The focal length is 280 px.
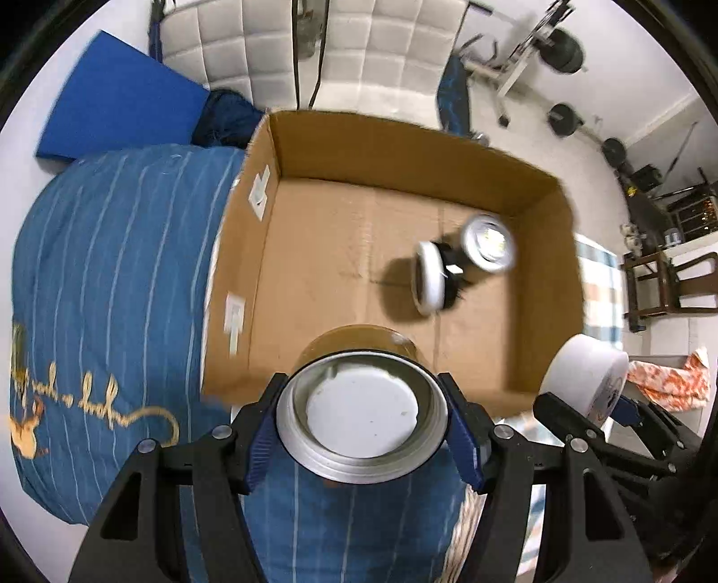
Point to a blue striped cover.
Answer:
(113, 251)

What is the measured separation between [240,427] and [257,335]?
199 mm

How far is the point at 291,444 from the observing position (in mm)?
97

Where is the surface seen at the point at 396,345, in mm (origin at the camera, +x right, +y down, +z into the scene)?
(13, 15, 101)

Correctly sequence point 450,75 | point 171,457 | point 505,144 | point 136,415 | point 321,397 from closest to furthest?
point 171,457 < point 321,397 < point 136,415 < point 450,75 < point 505,144

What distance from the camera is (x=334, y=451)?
3.91 inches

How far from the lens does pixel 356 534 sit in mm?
252

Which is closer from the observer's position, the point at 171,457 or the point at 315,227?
the point at 171,457

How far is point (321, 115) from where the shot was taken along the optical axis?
20.2 cm

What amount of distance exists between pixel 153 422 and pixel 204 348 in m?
0.194

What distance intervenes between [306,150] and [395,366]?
24.7 cm

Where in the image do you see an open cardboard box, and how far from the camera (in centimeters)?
[314, 147], 24.6 centimeters

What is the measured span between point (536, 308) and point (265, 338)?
12.11 inches

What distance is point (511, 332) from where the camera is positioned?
1.004ft

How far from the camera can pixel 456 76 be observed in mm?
1042

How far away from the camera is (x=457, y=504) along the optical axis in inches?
10.71

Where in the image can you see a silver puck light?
(488, 245)

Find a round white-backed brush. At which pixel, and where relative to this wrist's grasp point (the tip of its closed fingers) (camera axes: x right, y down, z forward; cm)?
[430, 278], offset (6.1, -5.7, 10.4)

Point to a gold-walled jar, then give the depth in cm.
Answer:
(363, 417), 9.8 cm

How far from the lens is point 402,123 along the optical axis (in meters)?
0.207

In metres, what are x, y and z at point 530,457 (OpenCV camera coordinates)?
(0.050, 0.045, 0.061)

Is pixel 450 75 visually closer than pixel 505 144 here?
Yes
